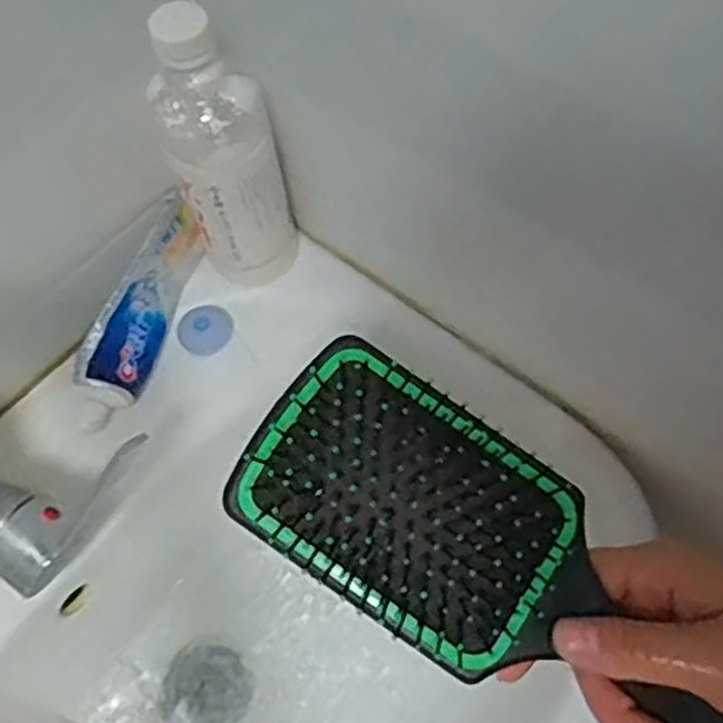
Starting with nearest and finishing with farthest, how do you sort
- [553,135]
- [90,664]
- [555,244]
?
[553,135], [555,244], [90,664]

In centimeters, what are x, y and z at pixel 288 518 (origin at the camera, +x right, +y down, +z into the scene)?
(-2.5, 5.4, 28.1)

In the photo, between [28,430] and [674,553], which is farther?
[28,430]

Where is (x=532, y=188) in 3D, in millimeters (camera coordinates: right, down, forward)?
(86, -88, 376)

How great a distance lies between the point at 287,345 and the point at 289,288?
45 mm

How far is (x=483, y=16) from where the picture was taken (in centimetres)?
31.2

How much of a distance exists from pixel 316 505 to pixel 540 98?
197 mm

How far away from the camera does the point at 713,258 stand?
33.6 cm

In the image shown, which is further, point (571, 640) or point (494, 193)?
point (494, 193)

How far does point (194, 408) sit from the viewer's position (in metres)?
0.54

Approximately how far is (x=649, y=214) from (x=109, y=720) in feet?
1.54

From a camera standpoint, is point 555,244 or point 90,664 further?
point 90,664

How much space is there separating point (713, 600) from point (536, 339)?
0.754ft

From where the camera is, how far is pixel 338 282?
568 millimetres

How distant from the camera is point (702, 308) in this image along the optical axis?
361mm

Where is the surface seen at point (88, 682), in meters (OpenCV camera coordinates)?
(-0.182, 0.215, 0.571)

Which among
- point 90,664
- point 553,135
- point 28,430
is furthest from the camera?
point 90,664

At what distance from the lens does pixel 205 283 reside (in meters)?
0.57

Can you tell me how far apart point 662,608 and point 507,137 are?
0.22 m

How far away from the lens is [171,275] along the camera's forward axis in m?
0.56

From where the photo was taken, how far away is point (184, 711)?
1.847 feet

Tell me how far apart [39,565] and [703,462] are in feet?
1.22

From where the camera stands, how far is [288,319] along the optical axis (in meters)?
0.56
